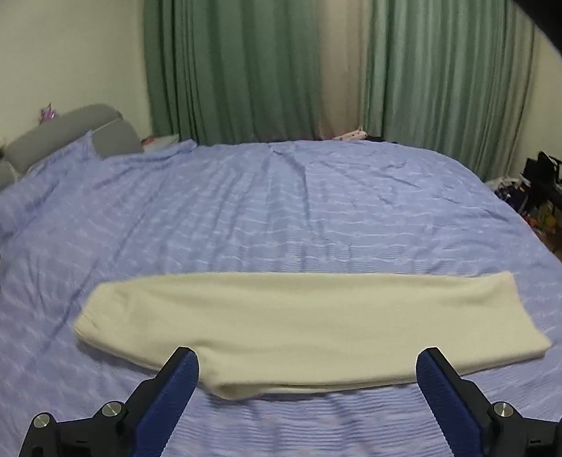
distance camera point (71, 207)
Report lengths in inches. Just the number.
28.8
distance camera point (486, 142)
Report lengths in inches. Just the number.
81.3
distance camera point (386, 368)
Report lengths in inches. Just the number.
15.2
